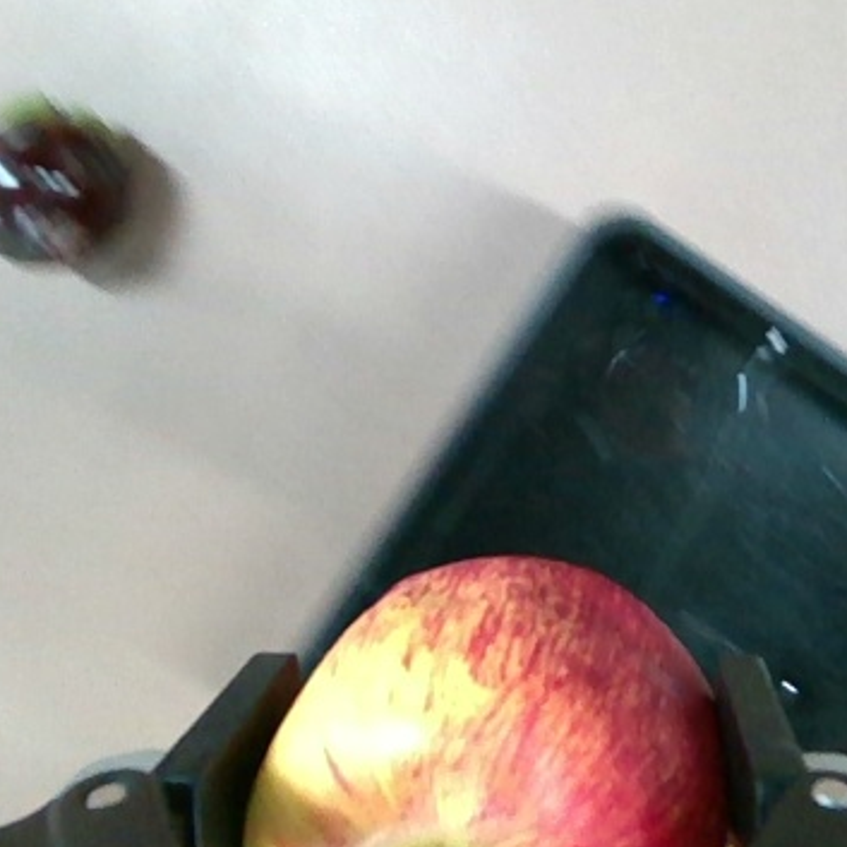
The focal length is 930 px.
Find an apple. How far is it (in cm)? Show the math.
Pixel: (493, 761)
Endpoints: (272, 745), (721, 745)
Span in the image = 721 - 272 = 449 px
Actual span ~ 6.2 cm
Distance = focal length * actual span / span in the image = 930 * 6.2 / 449 = 12.8 cm
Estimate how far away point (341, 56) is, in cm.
36.5
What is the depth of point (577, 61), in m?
0.353
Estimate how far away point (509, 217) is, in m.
0.363
